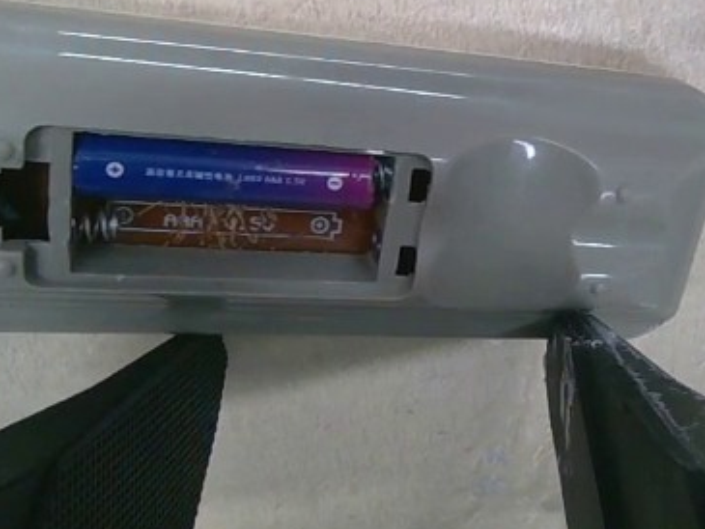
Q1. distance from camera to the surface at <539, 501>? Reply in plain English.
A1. Estimated at 187 millimetres.

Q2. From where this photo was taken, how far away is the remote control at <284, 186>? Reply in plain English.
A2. The remote control at <284, 186> sits about 123 millimetres away.

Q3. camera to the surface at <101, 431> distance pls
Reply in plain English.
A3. The surface at <101, 431> sits about 100 millimetres away.

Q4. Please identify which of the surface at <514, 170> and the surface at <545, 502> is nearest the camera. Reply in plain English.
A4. The surface at <514, 170> is the nearer one.

